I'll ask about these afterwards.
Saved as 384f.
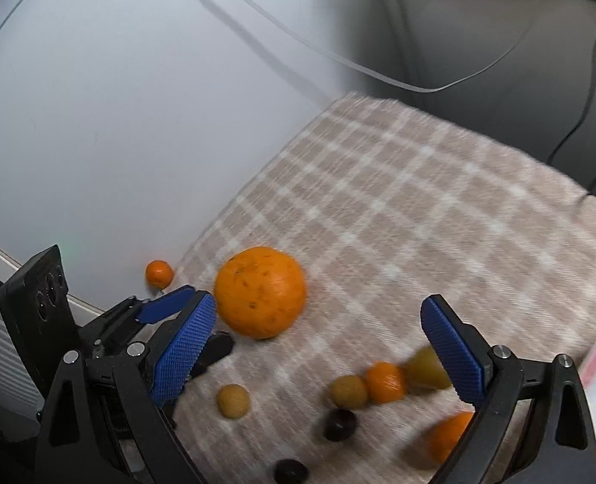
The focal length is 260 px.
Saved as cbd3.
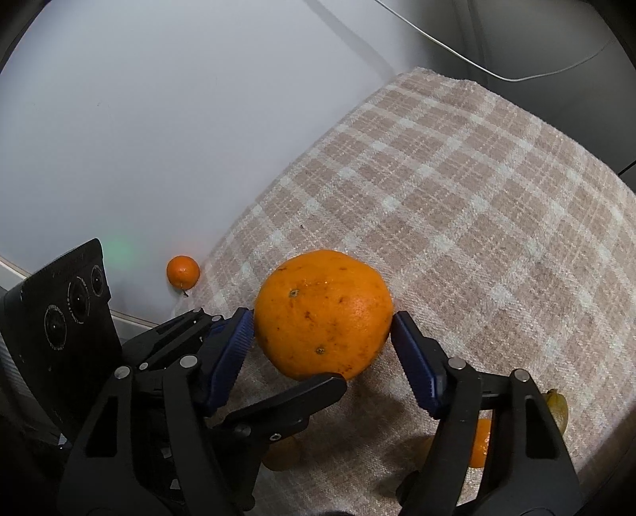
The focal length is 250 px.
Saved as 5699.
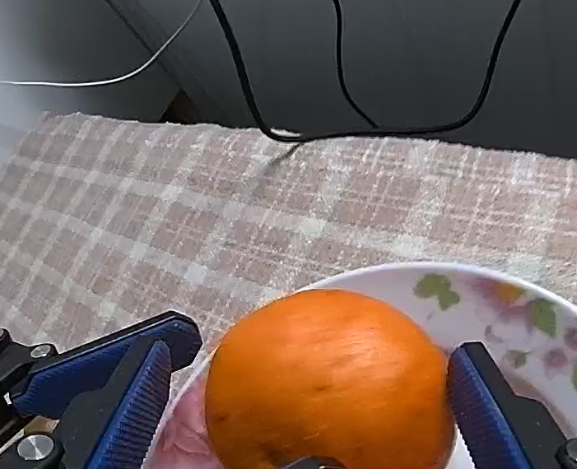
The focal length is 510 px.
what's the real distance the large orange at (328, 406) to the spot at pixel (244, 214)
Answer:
154 mm
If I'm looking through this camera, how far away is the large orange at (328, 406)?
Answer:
116 mm
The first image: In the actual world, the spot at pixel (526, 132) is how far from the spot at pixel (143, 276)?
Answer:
580 mm
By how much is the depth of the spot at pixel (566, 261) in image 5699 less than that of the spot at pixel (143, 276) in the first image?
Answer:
150 mm
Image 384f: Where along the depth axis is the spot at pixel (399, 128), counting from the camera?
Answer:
245 mm
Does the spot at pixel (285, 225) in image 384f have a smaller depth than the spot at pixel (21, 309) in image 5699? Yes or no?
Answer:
Yes
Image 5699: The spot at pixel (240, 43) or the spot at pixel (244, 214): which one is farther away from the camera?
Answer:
The spot at pixel (240, 43)
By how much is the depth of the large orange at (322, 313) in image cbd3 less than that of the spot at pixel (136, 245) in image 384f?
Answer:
192 mm
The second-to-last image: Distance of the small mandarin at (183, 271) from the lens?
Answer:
222 mm
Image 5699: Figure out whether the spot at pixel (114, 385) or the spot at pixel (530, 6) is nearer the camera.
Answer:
The spot at pixel (114, 385)
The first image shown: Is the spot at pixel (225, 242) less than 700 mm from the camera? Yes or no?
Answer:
Yes
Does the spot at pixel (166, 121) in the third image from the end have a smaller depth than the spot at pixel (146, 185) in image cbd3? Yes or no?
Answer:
No
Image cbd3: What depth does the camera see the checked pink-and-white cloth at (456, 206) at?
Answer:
140 mm
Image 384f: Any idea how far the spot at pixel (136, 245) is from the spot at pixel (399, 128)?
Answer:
344 mm
